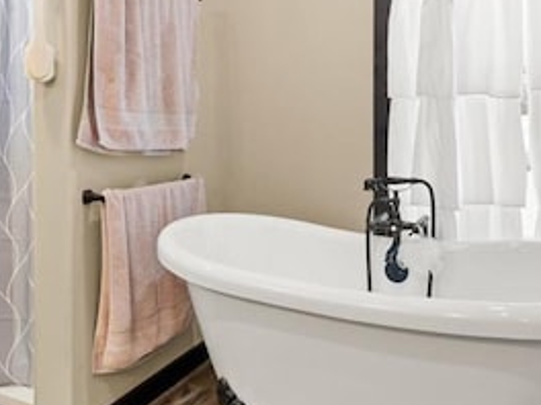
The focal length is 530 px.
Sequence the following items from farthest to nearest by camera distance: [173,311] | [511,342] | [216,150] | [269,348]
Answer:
[216,150] → [173,311] → [269,348] → [511,342]

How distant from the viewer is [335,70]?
2.33 metres

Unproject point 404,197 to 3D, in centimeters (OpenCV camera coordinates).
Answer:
(55, -3, 219)

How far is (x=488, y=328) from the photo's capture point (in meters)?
1.22

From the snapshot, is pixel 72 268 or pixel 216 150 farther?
pixel 216 150

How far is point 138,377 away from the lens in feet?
7.25

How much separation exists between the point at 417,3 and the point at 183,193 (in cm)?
126

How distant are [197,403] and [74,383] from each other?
0.58m

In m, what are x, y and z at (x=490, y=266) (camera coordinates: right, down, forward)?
(0.78, 0.22, 1.94)

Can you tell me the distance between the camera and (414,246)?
6.57 feet

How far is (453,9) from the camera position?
203 centimetres

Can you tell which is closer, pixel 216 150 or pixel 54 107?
pixel 54 107

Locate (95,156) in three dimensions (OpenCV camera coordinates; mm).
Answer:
(-645, -177, 1903)

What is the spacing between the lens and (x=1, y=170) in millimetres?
2084

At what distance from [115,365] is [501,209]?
1.55m

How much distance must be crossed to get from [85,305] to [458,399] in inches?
49.5

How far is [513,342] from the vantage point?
50.0 inches

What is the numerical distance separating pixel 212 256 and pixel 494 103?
4.06 feet

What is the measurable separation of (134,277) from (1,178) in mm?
684

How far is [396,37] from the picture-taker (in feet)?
6.98

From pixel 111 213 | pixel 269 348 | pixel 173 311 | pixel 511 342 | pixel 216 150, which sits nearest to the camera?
pixel 511 342

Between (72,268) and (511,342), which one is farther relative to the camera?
(72,268)

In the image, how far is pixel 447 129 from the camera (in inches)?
81.6
